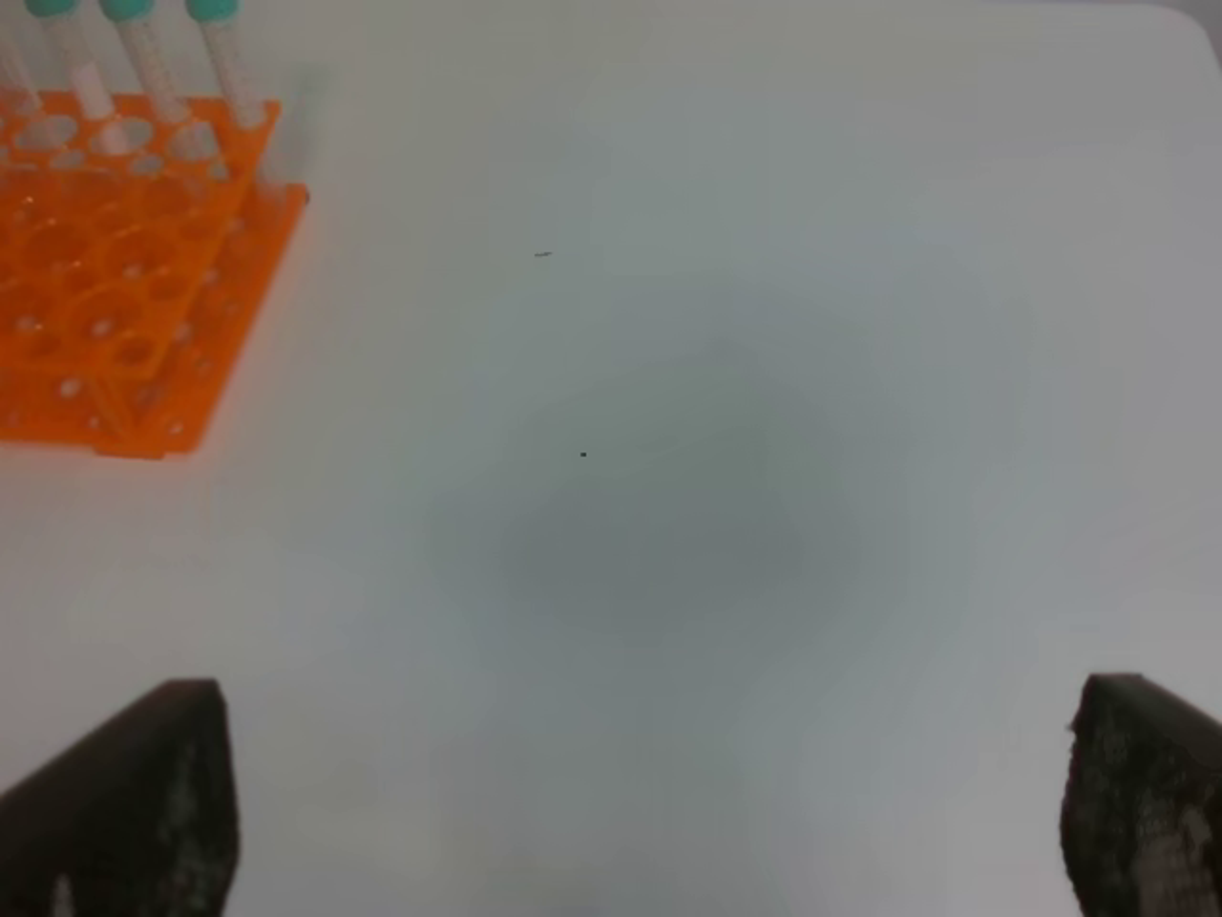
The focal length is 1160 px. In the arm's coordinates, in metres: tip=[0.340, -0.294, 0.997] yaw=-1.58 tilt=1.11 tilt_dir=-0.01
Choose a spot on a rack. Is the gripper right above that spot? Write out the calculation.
Rack: at (115, 249)
Where the gripper would land: below the image
Gap right in the image ≈ -0.182 m
Gap up in the image ≈ 0.300 m
Image right, in the arm's axes = (cos(yaw), sin(yaw)) = (cos(-1.58), sin(-1.58)) = (-0.009, -1.000)
Image up, in the arm's axes = (-sin(yaw), cos(yaw)) = (1.000, -0.009)
Move = gap right · image right + gap up · image up = -0.182 · (-0.009, -1.000) + 0.300 · (1.000, -0.009) = (0.302, 0.179) m
Goal = tip + move = (0.340, -0.294) + (0.302, 0.179) = (0.642, -0.115) m
Distance to move = √(0.302² + 0.179²) = 0.351 m
Lined up (within 0.02 m)? 0.351 ≥ 0.02, so no
